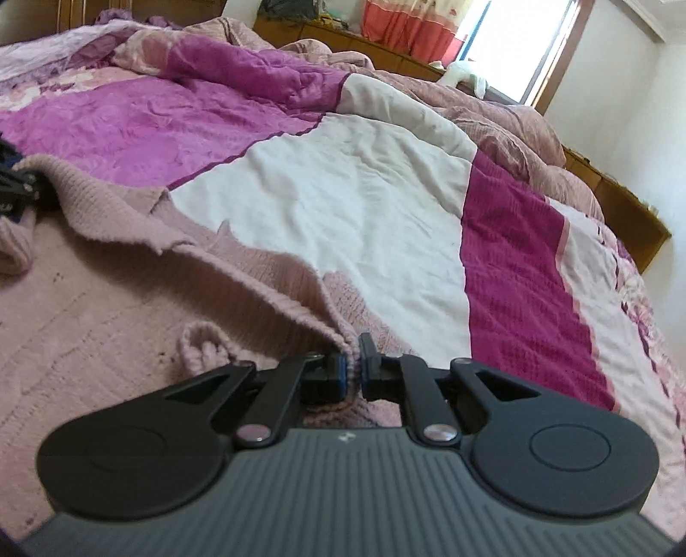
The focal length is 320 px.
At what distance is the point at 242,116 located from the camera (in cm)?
43.6

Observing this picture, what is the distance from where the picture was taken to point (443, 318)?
0.799 ft

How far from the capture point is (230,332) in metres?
0.131

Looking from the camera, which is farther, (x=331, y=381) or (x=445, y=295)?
(x=445, y=295)

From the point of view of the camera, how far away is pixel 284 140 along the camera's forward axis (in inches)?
15.85

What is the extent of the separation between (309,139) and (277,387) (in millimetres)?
443

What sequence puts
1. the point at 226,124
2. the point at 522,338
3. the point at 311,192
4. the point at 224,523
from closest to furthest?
the point at 224,523, the point at 522,338, the point at 311,192, the point at 226,124

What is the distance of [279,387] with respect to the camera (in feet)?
0.245

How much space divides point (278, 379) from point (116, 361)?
0.233 feet

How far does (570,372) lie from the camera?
228mm

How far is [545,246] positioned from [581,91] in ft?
8.308

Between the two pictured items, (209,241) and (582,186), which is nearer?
(209,241)

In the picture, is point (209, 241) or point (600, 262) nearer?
point (209, 241)

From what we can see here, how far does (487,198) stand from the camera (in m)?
0.443

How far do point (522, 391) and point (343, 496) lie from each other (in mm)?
54

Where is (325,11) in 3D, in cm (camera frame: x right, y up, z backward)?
(-17.9, 198.1, -189.4)

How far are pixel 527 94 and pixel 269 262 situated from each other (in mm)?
2792

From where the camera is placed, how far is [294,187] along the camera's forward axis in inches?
12.08

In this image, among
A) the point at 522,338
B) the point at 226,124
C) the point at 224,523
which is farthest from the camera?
the point at 226,124

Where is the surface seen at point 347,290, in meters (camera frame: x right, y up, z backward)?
(0.000, -0.015, -0.197)

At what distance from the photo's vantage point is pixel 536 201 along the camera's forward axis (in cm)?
44.6

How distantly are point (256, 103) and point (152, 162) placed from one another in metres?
0.309

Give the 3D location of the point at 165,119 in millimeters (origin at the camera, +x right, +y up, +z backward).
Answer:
(-249, 200, -350)
